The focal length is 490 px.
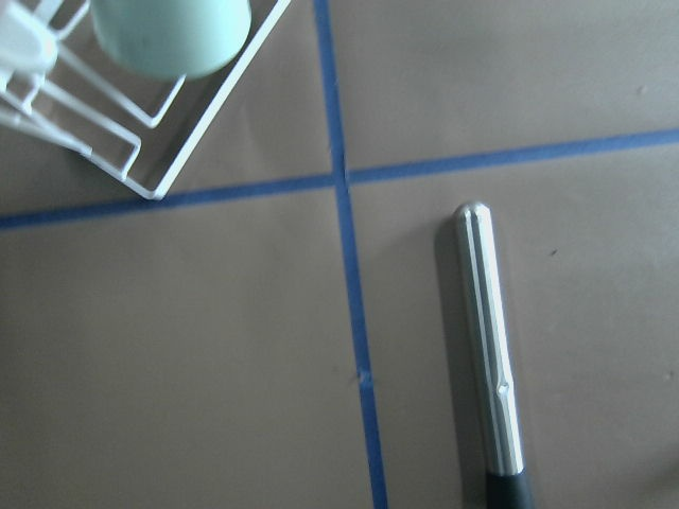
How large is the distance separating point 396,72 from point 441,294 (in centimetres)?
15.2

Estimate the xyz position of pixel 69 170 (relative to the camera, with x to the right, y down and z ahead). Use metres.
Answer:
(-0.183, -0.059, 0.333)

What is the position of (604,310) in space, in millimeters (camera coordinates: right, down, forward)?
(178, 36, 332)

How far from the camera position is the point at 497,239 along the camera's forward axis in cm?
33.2

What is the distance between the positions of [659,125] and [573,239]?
9.5 cm

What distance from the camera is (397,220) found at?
0.332 m

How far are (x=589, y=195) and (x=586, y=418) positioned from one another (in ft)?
0.495

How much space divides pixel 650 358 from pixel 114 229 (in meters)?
0.374

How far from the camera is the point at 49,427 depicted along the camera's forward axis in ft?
1.105

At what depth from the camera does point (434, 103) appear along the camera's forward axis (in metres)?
0.330

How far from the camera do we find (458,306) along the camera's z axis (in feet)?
1.093

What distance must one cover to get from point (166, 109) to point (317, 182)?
0.368ft

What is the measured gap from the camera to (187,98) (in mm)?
329

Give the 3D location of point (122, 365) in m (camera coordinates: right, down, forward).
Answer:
(-0.148, 0.074, 0.336)

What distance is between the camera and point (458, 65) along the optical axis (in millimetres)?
329

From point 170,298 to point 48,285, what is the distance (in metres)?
0.084

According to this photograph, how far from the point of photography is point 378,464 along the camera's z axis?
13.22 inches

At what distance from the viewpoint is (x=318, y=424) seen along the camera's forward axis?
1.101 ft
